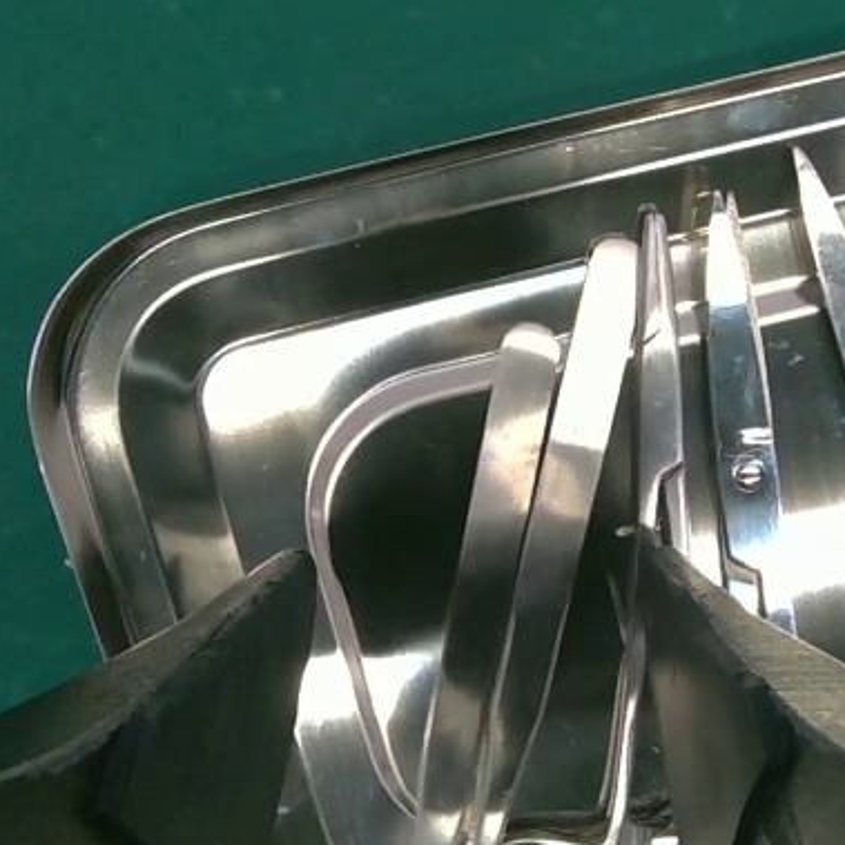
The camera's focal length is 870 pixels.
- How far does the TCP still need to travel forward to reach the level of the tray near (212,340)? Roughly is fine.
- 3 cm
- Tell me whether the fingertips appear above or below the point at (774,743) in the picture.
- Above
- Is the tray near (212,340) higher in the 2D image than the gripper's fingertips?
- Yes
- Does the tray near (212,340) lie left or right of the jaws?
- Left
